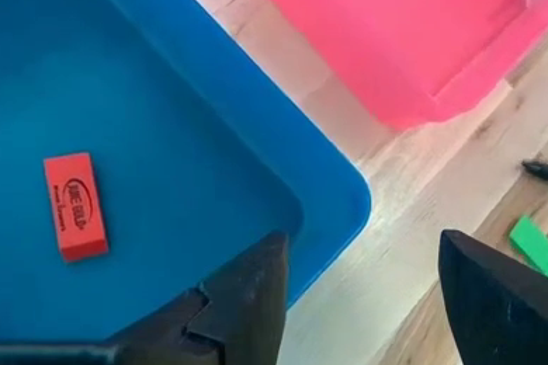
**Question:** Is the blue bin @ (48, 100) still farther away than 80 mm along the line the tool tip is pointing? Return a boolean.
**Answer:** true

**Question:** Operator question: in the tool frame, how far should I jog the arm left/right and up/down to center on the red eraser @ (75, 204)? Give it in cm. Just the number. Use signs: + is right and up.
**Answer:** (-13.3, -3.3)

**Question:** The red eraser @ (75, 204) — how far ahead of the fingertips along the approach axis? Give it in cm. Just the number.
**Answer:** 10.3

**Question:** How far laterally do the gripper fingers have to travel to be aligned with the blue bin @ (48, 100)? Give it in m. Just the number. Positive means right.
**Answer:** -0.155

